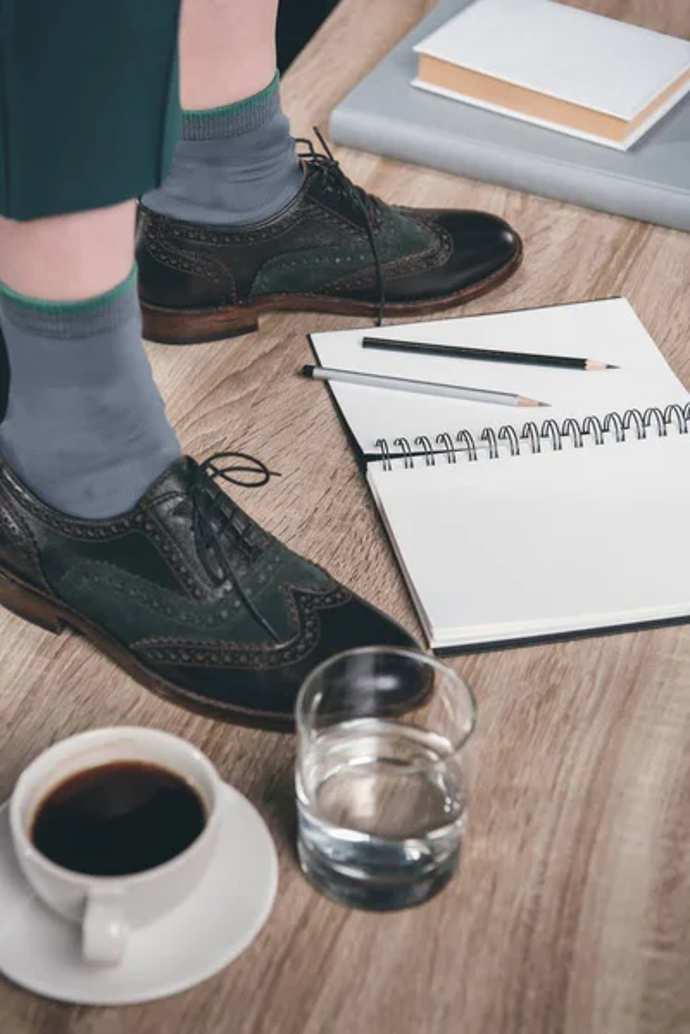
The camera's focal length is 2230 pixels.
Measured from the camera, the drinking glass is 1.13 meters away.
Seen from the camera, the green and black brogue shoe at (316, 259) lies at a depth of 1.47 meters.
Along the camera's viewing axis, the shoe sole at (297, 304) is 1.48 meters out.
The estimated depth of the grey sock at (232, 164) from the camera is 1.43 meters.
The depth of the white coffee cup is 1.03 meters.
The 3D distance between the shoe lace at (354, 197) and the white coffee cup at (123, 891) comes to 0.59 meters.
The distance separating the drinking glass at (383, 774) and the grey sock at (232, 164) is roughly 0.48 meters.
